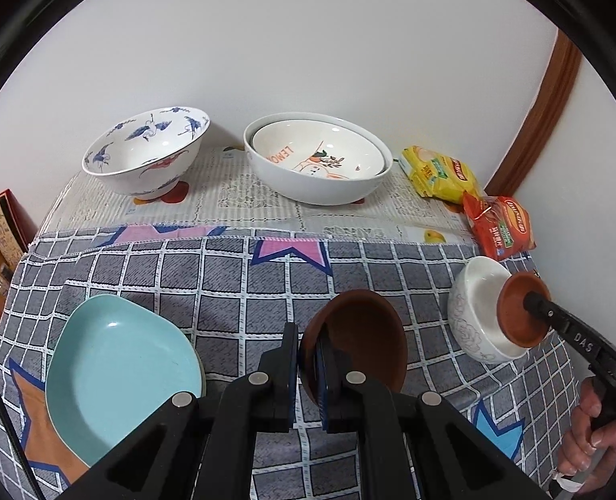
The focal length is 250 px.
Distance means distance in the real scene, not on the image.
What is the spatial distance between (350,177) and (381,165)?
0.183 feet

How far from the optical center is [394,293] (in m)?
0.246

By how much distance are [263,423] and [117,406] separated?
0.166 m

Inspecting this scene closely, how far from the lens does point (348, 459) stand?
0.136 m

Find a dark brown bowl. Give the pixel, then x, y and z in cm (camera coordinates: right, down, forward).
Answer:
(360,342), at (3.0, 5.1, 12.8)

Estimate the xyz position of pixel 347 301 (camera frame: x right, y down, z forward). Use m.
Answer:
(0.020, 0.026, 0.123)

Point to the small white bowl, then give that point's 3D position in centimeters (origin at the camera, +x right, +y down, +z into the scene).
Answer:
(474,314), at (14.9, 5.4, 17.7)

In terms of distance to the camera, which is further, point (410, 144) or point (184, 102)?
point (410, 144)

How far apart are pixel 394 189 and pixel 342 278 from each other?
0.208 meters

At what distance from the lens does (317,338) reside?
103mm

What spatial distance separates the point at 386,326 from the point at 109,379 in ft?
0.706

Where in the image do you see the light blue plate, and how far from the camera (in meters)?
(120, 374), 0.137 meters

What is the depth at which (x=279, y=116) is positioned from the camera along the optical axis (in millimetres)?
339

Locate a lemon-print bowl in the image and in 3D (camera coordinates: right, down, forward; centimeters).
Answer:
(316, 150), at (1.4, -16.0, 37.3)

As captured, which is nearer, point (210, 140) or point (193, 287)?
point (193, 287)

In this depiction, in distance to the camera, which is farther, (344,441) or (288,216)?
(288,216)

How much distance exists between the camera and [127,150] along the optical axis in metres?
0.279

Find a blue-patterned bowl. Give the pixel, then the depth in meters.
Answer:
[148, 150], 0.302 meters

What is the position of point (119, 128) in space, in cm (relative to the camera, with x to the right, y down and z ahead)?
(-28.0, -19.0, 25.5)

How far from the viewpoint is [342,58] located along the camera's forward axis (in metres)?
0.294

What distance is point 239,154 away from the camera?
1.200 feet

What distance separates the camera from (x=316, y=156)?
37.0 cm

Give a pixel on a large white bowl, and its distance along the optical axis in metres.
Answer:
[316, 182], 0.244 metres
